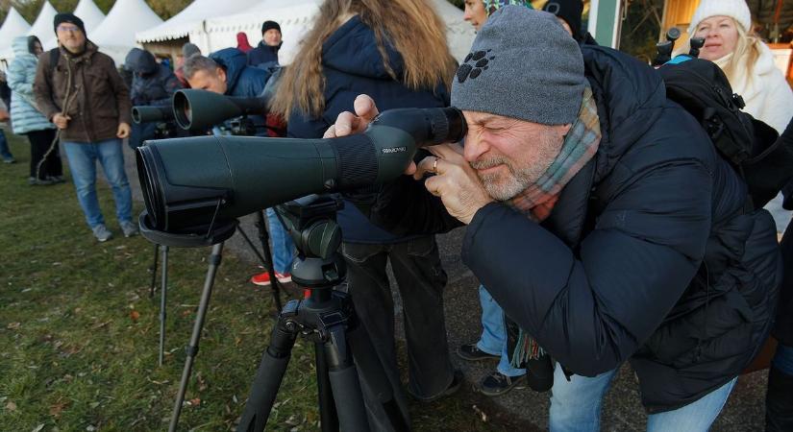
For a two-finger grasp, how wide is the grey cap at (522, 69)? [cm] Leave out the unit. 21.0
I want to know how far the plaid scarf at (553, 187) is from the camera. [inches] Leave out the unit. 43.5
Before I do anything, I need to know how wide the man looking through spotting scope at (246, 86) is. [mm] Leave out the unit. 397
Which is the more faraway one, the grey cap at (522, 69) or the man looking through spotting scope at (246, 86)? man looking through spotting scope
